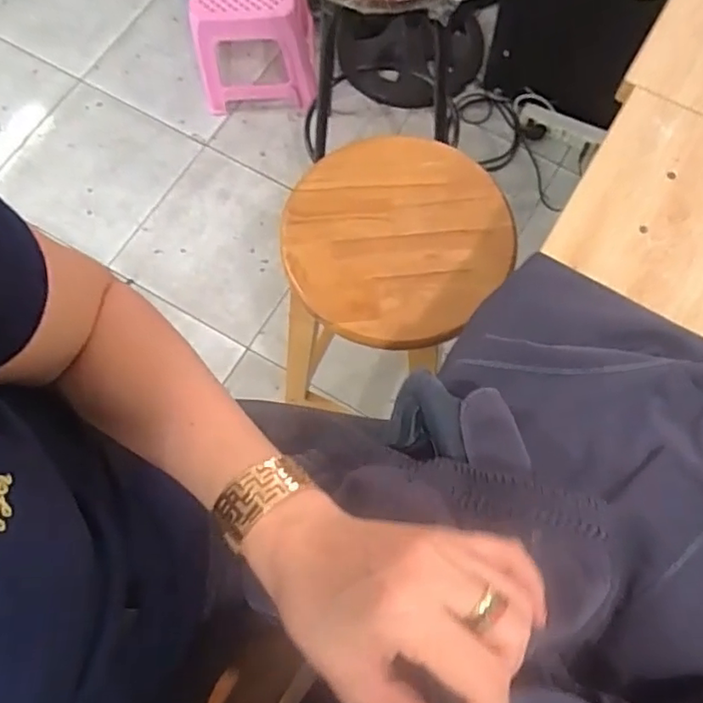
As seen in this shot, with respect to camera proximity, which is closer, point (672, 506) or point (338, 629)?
point (338, 629)

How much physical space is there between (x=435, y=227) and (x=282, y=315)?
2.257ft

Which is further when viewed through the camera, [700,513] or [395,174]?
[395,174]

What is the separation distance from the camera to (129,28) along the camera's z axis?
1631mm

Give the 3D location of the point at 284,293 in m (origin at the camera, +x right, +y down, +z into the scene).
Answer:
(-0.149, -0.130, 1.392)

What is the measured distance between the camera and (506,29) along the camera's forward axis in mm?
1372

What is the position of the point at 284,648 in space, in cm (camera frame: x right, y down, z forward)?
(-5.6, 25.5, 50.0)

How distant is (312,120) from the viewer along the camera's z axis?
152.4cm

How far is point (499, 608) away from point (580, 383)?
0.27 meters

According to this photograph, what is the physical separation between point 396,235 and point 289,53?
868mm

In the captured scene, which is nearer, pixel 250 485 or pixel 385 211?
pixel 250 485

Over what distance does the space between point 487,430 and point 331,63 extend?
4.965 ft

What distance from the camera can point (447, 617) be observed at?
22.1 cm

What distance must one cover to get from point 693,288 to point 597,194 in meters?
0.12

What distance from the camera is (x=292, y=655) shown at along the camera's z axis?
1.629 feet

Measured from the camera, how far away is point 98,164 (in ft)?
5.03

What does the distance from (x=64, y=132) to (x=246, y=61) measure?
1.618 feet

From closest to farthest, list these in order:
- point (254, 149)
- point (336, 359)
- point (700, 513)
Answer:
point (700, 513)
point (336, 359)
point (254, 149)

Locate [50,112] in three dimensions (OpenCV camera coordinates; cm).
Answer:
(-75.9, -60.2, 159.3)

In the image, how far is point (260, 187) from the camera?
1.48 meters

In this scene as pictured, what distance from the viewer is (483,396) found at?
16.13 inches

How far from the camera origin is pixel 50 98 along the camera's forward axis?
160.0 centimetres

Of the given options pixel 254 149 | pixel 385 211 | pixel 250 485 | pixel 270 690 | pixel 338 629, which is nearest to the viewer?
pixel 338 629
